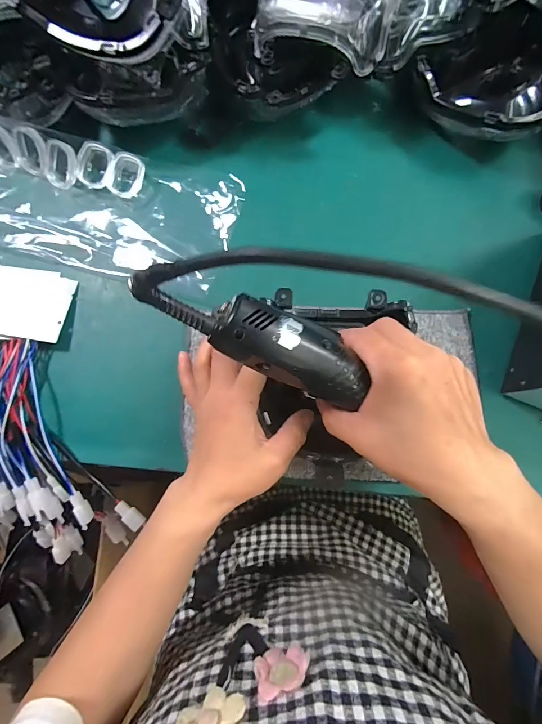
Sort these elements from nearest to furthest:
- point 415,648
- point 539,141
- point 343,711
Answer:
point 343,711 → point 415,648 → point 539,141

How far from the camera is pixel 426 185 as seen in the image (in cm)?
36.2

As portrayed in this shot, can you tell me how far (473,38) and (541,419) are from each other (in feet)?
1.251

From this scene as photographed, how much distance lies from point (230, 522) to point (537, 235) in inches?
19.36

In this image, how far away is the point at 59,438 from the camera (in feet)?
1.044

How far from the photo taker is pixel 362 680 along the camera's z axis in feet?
0.696

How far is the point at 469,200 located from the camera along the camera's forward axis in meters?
0.359

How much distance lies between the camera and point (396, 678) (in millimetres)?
218

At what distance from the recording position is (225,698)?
0.204 meters

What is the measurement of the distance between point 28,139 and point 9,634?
805mm

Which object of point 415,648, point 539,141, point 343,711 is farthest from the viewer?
point 539,141

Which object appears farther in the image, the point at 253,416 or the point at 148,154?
the point at 148,154

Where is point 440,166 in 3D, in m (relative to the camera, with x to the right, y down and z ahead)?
(0.181, -0.208, 0.364)

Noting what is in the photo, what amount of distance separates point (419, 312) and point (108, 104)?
1.165 ft

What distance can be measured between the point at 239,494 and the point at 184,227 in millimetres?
272

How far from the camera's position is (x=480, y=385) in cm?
31.8

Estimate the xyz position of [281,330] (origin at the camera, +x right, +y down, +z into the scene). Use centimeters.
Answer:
(0.6, -1.8, 19.3)

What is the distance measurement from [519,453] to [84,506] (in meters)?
0.408

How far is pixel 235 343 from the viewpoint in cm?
19.2

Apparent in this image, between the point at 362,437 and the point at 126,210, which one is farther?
the point at 126,210

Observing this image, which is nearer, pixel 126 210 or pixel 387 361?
pixel 387 361

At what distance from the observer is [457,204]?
35.9 cm

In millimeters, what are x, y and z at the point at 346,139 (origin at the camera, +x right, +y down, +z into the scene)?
(81, -239, 368)
